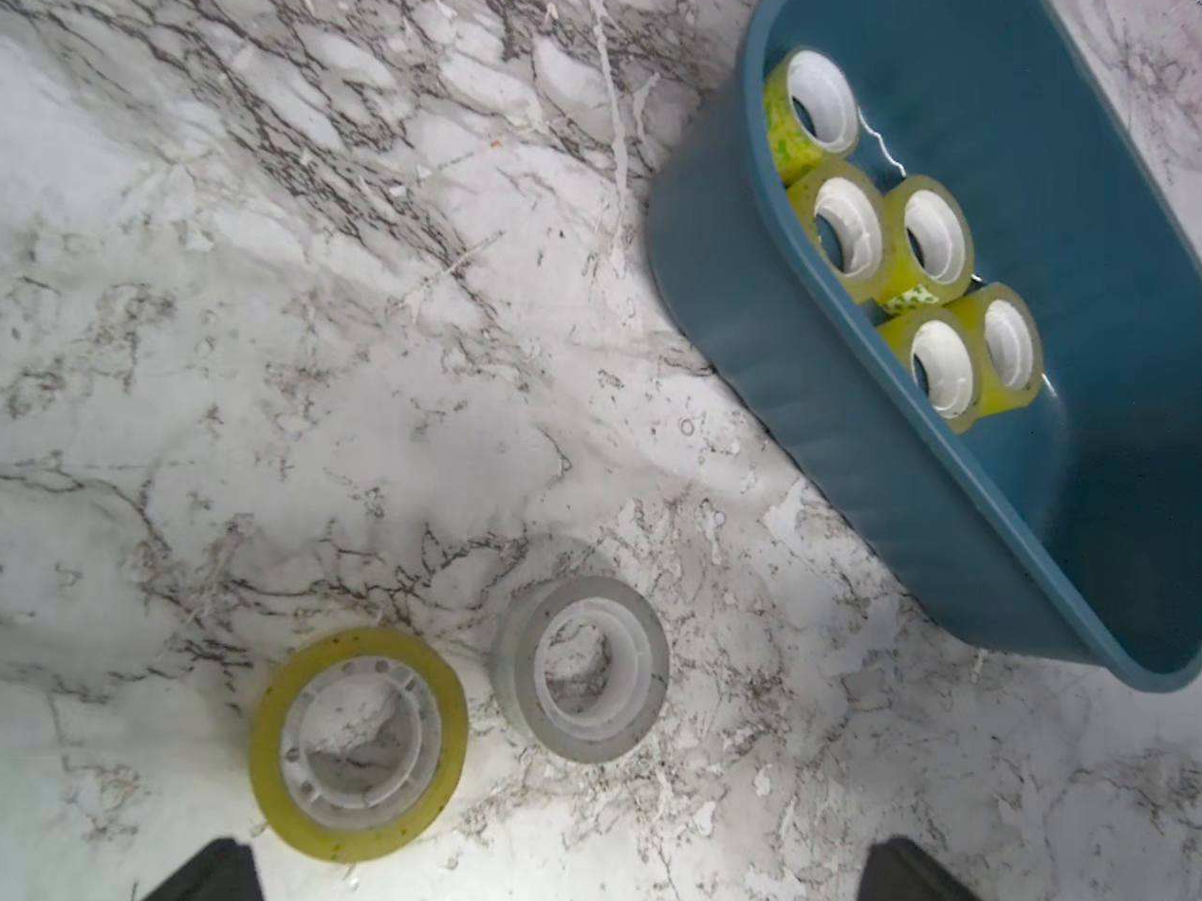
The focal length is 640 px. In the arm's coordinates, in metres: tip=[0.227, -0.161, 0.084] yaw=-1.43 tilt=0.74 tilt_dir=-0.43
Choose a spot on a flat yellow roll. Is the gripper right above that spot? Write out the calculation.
Flat yellow roll: at (358, 744)
Going straight down, the gripper lands at: (435, 774)
Offset right in the image ≈ -0.014 m
Offset up in the image ≈ 0.004 m
Image right, in the arm's axes = (cos(yaw), sin(yaw)) = (cos(-1.43), sin(-1.43)) = (0.140, -0.990)
Image up, in the arm's axes = (-sin(yaw), cos(yaw)) = (0.990, 0.140)
Move = offset right × image right + offset up × image up = -0.014 × (0.140, -0.990) + 0.004 × (0.990, 0.140) = (0.002, 0.014) m
Target = tip + move = (0.227, -0.161) + (0.002, 0.014) = (0.229, -0.147) m
Length of the move = √(0.002² + 0.014²) = 0.014 m
Lined up (within 0.02 m)? 0.014 < 0.02, so yes
